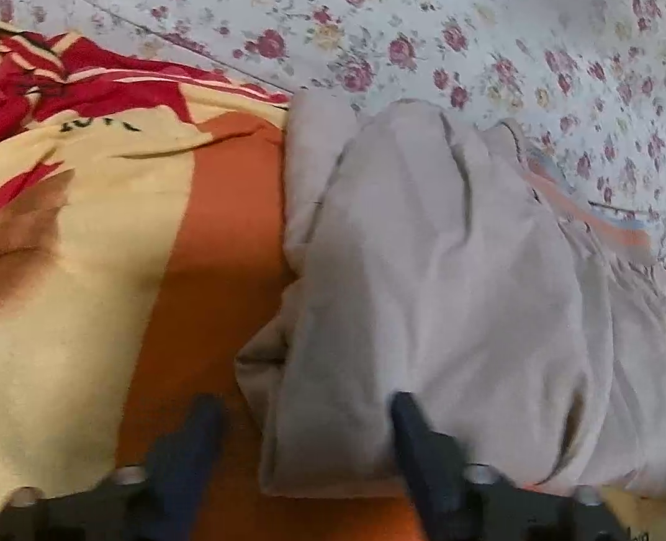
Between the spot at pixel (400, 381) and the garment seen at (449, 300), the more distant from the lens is the garment seen at (449, 300).
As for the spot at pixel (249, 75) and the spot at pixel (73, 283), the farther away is the spot at pixel (249, 75).
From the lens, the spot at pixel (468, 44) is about 299 millimetres away.
